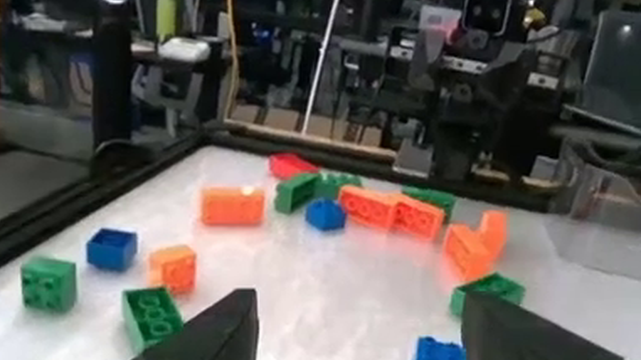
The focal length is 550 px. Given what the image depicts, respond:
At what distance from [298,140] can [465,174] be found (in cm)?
23.5

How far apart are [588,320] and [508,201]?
26.4 centimetres

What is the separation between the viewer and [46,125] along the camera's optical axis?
10.029ft

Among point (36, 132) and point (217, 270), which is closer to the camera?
point (217, 270)

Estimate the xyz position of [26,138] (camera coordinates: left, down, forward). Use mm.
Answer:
(1576, -220, 2851)

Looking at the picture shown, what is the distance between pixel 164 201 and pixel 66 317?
0.209m

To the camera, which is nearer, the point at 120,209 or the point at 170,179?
the point at 120,209

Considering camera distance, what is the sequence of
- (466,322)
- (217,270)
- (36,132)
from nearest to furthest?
(466,322) < (217,270) < (36,132)

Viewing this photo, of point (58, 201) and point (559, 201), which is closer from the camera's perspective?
point (58, 201)

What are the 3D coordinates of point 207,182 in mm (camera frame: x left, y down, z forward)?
(128, 4, 612)

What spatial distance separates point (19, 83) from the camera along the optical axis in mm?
2985

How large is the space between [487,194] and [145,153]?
42.8 centimetres

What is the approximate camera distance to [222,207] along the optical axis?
0.520 metres

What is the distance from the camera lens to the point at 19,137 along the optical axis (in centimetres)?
286.2

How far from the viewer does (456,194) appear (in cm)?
71.1

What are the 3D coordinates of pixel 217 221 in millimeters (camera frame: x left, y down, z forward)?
(99, 40, 520)

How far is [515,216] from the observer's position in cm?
65.6

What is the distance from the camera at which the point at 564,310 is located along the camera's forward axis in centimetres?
46.4

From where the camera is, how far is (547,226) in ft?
2.082

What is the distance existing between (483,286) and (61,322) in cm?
32.2

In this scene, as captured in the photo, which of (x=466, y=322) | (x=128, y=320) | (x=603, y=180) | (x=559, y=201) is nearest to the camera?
(x=466, y=322)

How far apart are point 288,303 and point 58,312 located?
0.164 meters

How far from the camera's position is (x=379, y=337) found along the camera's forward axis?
390mm
